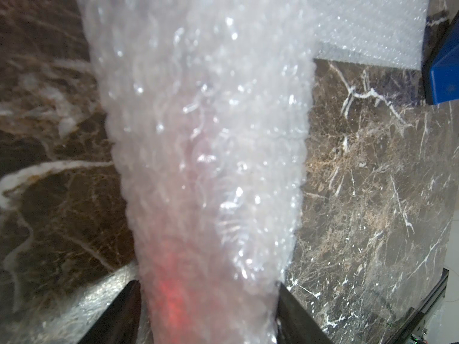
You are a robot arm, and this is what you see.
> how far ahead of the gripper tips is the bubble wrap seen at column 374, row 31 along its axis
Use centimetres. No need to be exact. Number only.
17
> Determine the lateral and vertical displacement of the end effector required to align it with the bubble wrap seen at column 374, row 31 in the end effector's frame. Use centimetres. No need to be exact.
right: 17, up: 12
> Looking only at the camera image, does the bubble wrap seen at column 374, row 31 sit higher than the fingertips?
yes
